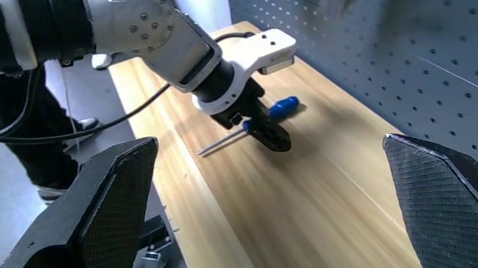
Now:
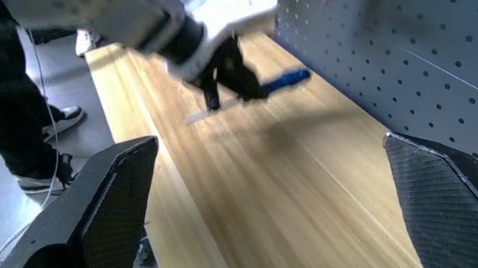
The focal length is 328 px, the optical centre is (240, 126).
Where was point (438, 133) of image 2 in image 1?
[460, 142]
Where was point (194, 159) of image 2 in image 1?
[221, 170]
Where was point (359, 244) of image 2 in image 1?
[386, 252]
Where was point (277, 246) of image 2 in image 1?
[305, 254]
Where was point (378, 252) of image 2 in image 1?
[405, 259]
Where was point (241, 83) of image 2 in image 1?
moved
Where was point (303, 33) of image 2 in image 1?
[321, 45]
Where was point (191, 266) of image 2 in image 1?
out of view
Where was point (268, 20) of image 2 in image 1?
moved
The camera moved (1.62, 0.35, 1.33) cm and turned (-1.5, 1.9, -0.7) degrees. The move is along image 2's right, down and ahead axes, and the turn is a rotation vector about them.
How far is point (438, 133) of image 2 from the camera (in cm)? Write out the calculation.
Match in image 1: (460, 142)
Lens distortion: small
Without the rotation = (460, 142) rotated by (1.5, -1.9, 0.7) degrees = (444, 136)
Parallax in x = 444 - 438 = 6 px, too small to triangulate
Depth by eye ≈ 35.6 cm
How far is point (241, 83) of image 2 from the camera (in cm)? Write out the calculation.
Match in image 1: it moved, so can't triangulate
Depth by eye ≈ 34.8 cm
